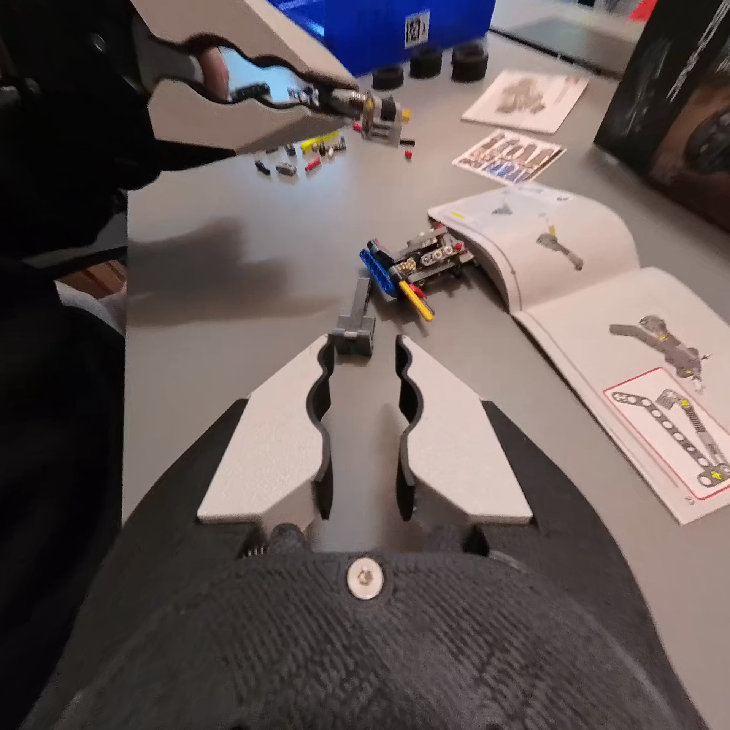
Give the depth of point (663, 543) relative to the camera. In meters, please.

About 0.14 m.

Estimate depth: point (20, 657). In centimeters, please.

The camera is 14 cm from point (20, 657).

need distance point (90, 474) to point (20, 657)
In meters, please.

They're about 0.08 m apart.

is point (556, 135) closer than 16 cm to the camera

No

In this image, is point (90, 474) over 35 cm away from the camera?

No

